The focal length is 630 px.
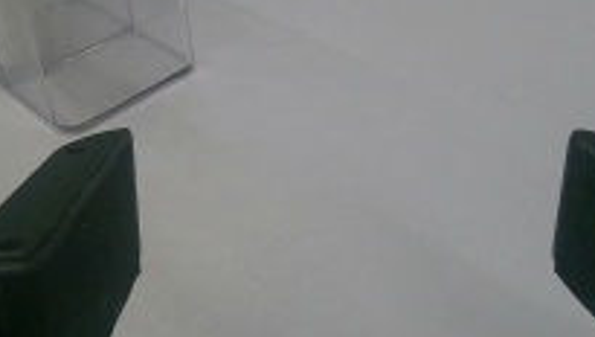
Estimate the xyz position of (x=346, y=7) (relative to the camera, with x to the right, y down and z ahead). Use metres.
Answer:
(0.022, -0.072, 0.280)

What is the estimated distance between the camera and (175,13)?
221 millimetres

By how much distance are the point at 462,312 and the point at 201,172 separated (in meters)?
0.089

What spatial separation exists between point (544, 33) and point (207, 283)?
182mm

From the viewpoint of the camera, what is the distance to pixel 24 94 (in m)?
0.217

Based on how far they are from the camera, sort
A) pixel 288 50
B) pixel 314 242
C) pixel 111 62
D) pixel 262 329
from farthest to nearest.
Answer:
pixel 288 50 → pixel 111 62 → pixel 314 242 → pixel 262 329

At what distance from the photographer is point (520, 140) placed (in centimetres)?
21.4

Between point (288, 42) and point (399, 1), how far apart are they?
0.061m

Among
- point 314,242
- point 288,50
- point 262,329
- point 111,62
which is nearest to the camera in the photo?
point 262,329

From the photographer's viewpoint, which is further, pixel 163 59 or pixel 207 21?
pixel 207 21

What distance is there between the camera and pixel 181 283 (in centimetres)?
16.9

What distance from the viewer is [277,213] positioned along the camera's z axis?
189mm

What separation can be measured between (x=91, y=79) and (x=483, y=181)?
0.132 meters

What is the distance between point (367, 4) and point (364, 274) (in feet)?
0.498

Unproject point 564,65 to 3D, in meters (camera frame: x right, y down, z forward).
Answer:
(0.104, -0.040, 0.247)

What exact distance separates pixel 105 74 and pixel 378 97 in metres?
0.097

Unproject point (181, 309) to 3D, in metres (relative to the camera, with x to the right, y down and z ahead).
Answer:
(-0.030, 0.036, 0.163)

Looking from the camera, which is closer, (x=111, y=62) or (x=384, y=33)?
(x=111, y=62)

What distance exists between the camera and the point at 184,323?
16.0 cm

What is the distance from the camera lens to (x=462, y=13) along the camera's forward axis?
0.278 m

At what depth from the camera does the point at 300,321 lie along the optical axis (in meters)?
0.161

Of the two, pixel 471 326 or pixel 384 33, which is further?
pixel 384 33

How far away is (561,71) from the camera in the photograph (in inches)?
9.60
